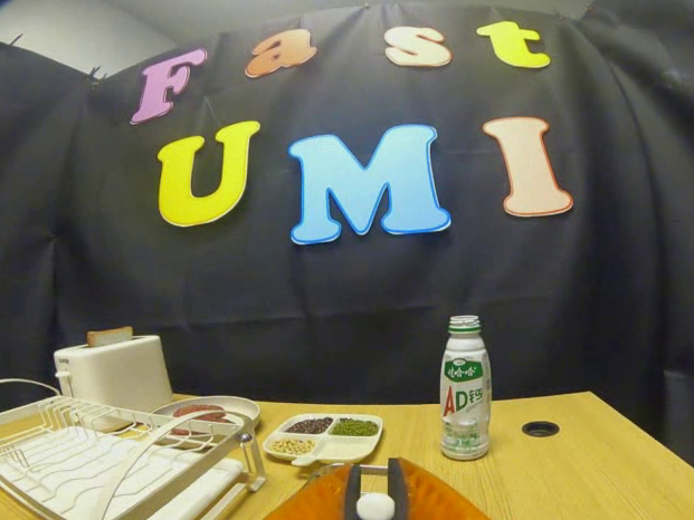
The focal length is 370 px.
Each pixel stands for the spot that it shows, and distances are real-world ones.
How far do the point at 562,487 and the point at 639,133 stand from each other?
0.881 metres

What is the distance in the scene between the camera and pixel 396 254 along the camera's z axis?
0.747 m

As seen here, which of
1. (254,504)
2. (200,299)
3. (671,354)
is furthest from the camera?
(200,299)

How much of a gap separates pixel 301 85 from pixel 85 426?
0.967 meters

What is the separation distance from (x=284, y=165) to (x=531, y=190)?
0.550 meters

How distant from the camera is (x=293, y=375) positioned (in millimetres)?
740

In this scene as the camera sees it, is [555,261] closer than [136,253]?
Yes

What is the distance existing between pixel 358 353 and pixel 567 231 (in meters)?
0.543

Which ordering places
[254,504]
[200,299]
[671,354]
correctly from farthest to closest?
[200,299], [671,354], [254,504]

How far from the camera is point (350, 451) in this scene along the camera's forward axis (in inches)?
15.56

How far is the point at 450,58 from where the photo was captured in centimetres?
80.8

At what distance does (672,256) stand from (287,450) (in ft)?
2.742

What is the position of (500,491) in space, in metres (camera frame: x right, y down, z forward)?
(0.149, 0.256, 0.266)

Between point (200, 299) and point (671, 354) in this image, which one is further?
point (200, 299)

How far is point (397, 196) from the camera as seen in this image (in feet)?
2.501

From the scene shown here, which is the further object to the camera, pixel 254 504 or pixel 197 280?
pixel 197 280

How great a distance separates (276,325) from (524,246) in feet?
1.839

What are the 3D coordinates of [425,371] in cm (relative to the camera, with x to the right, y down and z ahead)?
(15.9, 25.7, 70.0)

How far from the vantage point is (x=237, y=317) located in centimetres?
77.9

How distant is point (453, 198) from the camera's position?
74.5cm

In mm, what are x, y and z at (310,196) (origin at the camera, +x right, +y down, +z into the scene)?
(-81, -160, 792)

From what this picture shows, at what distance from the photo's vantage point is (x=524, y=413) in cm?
49.0

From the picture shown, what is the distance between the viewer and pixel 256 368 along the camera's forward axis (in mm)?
755
